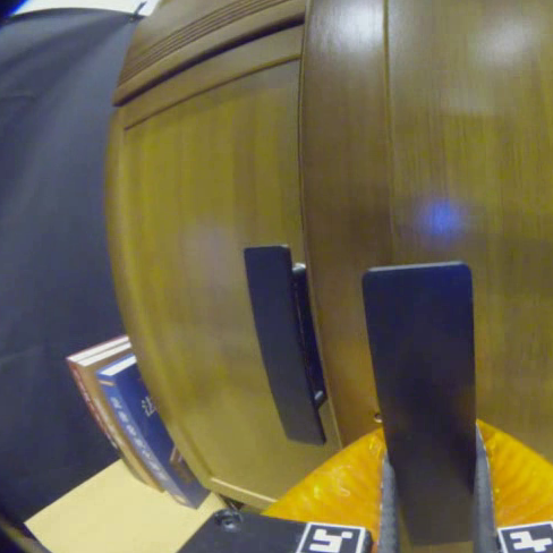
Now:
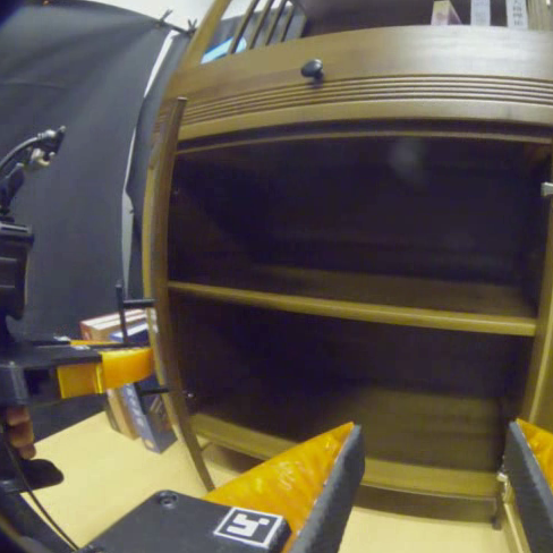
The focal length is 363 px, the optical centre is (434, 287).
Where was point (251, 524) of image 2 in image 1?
on the gripper
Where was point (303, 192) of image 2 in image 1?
hidden
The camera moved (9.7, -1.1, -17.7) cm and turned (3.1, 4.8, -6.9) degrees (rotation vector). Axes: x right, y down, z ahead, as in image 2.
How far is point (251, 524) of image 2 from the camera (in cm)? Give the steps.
In image 1: it moves with the camera, so can't triangulate
Estimated depth ≈ 6.3 cm
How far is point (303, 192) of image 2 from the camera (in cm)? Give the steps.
In image 1: hidden, so can't triangulate
Estimated depth ≈ 65.5 cm
